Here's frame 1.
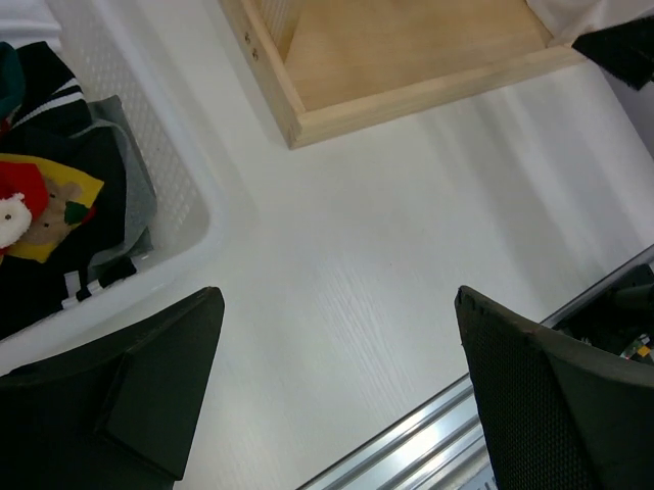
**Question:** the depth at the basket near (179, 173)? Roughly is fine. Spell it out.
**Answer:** Three hundred nineteen millimetres

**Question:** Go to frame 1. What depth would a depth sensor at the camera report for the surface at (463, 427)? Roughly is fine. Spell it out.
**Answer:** Four hundred thirty-two millimetres

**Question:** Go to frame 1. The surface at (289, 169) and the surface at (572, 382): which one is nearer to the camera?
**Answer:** The surface at (572, 382)

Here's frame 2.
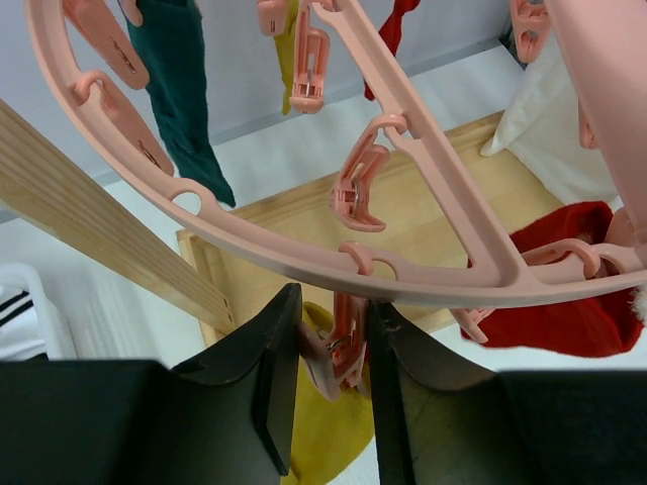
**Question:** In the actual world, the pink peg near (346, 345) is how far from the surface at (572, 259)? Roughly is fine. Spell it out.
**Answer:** Seventy-eight millimetres

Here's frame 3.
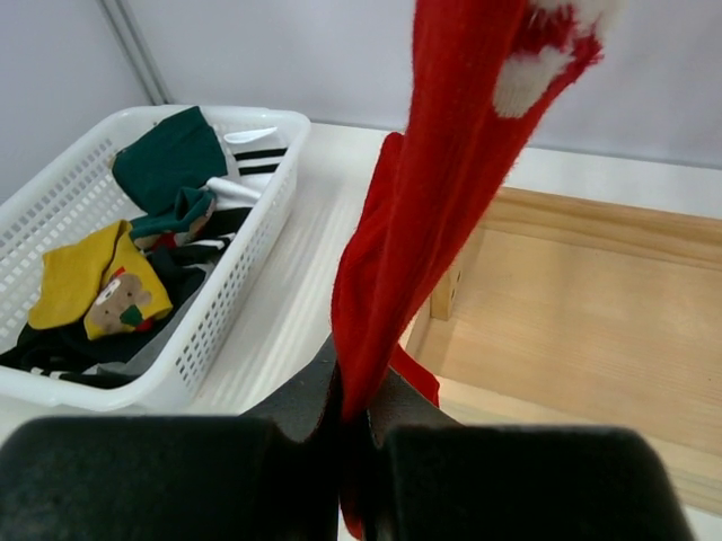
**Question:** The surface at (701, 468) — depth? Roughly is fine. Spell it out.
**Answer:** Two hundred fifty-six millimetres

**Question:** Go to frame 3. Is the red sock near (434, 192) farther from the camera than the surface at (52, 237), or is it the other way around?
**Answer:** The surface at (52, 237)

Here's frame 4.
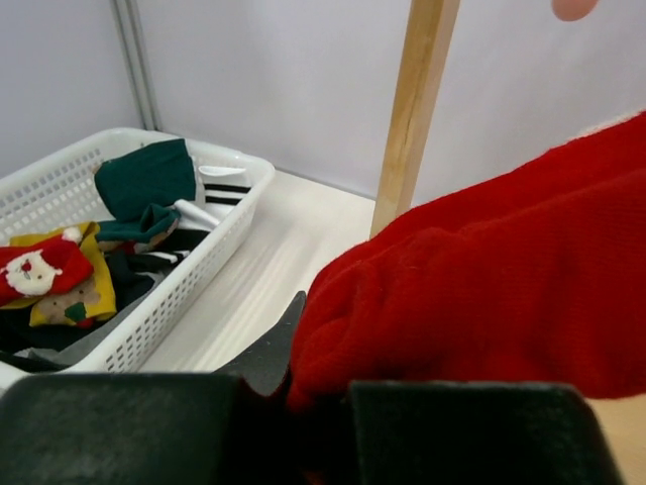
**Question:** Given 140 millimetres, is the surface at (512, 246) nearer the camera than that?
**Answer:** Yep

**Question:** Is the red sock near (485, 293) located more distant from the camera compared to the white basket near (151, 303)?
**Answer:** Nope

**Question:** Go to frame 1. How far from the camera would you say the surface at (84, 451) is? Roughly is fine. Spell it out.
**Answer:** Seventy-two millimetres

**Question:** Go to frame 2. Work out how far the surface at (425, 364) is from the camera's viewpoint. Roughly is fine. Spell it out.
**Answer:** Seventy-six millimetres

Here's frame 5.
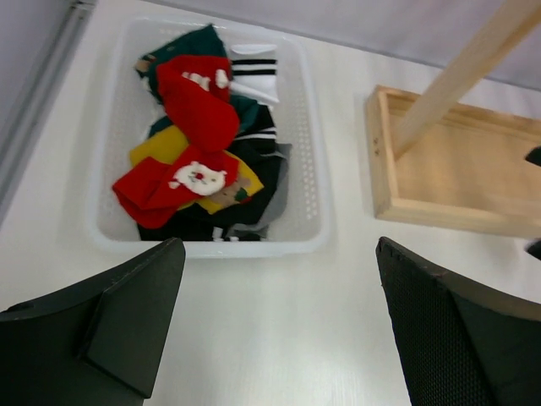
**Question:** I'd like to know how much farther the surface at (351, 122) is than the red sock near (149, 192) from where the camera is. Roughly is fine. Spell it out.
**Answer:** Two hundred fourteen millimetres

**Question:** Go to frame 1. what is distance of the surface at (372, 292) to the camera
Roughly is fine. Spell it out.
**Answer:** Four hundred thirty-nine millimetres

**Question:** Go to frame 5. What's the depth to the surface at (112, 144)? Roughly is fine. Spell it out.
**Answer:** Three hundred seventy-seven millimetres

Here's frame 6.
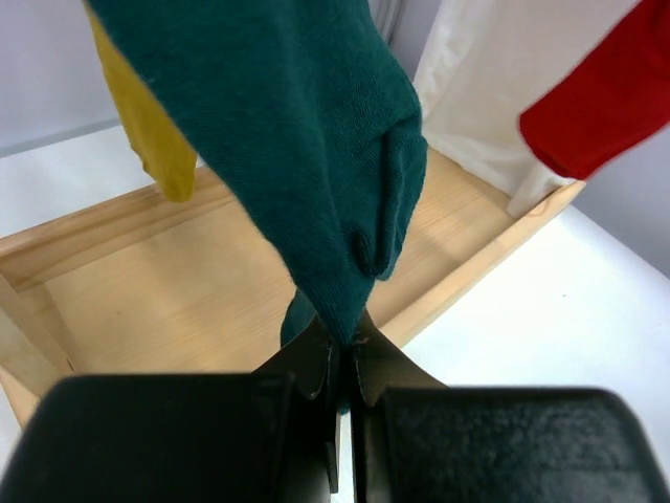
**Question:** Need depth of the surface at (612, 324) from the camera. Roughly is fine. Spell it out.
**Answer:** Four hundred thirty-two millimetres

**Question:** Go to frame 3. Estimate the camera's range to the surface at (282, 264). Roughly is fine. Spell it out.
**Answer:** Four hundred seventy-five millimetres

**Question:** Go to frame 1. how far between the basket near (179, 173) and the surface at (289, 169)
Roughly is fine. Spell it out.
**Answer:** One hundred forty-nine millimetres

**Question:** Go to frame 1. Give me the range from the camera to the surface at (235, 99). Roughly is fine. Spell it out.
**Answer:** Four hundred forty-seven millimetres

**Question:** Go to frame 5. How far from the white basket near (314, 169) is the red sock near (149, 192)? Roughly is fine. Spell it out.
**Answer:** Two hundred millimetres

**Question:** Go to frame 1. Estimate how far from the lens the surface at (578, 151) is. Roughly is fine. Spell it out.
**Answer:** Six hundred ten millimetres

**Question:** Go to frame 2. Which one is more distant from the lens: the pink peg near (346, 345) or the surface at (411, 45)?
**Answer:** The surface at (411, 45)

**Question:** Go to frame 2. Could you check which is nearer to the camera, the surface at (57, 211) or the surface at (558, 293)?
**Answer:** The surface at (558, 293)

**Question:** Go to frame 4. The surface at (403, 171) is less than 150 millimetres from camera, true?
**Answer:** Nope

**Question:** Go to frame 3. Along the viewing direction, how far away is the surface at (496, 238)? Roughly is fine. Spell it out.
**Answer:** Four hundred fifty-six millimetres

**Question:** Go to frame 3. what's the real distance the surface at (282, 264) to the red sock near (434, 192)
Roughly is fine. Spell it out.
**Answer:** Four hundred twenty-two millimetres

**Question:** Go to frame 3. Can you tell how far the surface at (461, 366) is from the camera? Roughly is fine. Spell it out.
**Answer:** Three hundred sixty-seven millimetres

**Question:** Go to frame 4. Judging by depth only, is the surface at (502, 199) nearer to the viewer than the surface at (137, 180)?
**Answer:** Yep

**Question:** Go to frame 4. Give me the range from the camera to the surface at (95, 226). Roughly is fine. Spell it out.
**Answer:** Four hundred fifty-seven millimetres

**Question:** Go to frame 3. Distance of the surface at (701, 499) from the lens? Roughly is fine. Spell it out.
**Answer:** Two hundred seventy-five millimetres

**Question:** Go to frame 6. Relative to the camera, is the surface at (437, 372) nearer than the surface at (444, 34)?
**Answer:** Yep

